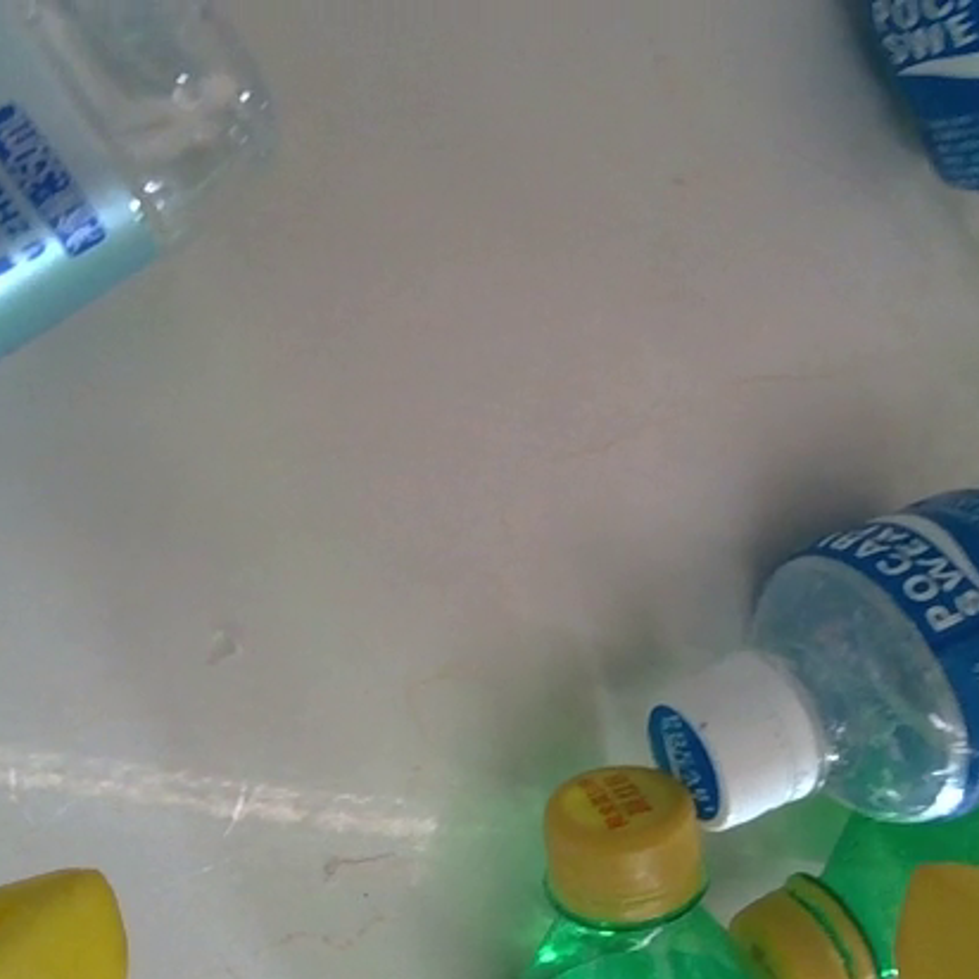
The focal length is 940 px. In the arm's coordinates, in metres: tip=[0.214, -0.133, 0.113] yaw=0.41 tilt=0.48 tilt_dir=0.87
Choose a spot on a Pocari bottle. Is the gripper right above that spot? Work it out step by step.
Pocari bottle: at (944, 630)
Going straight down, the gripper lands at: (293, 645)
Offset right in the image ≈ 0.111 m
Offset up in the image ≈ 0.001 m
Image right, in the arm's axes = (cos(yaw), sin(yaw)) = (cos(0.41), sin(0.41)) = (0.917, 0.399)
Image up, in the arm's axes = (-sin(yaw), cos(yaw)) = (-0.399, 0.917)
Move = offset right × image right + offset up × image up = 0.111 × (0.917, 0.399) + 0.001 × (-0.399, 0.917) = (0.101, 0.045) m
Goal = tip + move = (0.214, -0.133) + (0.101, 0.045) = (0.315, -0.088) m
Length of the move = √(0.101² + 0.045²) = 0.111 m
Lined up (within 0.02 m)? 0.111 ≥ 0.02, so no
